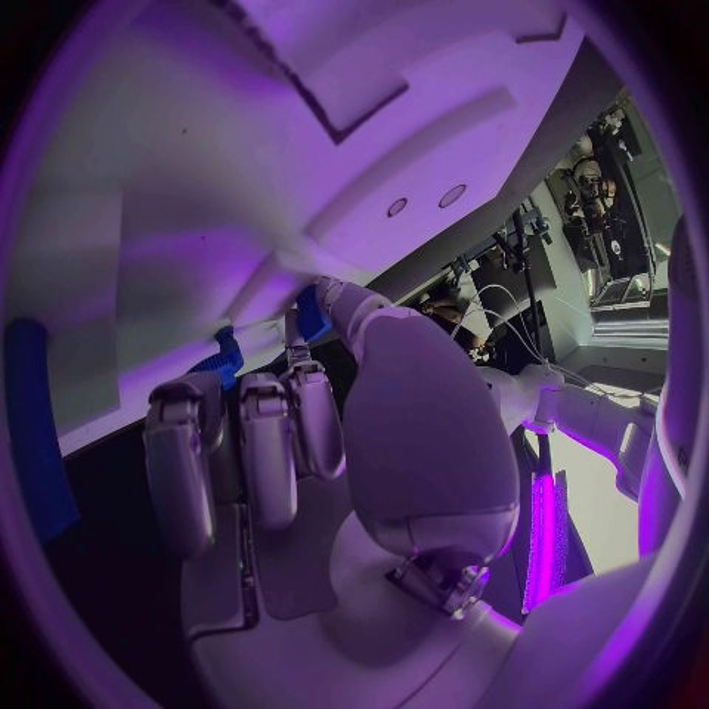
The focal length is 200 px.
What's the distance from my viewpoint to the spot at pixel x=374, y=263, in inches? 6 in
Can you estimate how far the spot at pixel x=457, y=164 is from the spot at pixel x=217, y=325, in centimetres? 16 cm
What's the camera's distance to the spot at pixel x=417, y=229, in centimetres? 14 cm
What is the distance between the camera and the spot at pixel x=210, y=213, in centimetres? 5 cm
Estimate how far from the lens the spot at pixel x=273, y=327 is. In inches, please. 7 in
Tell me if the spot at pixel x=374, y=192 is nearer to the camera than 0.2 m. Yes
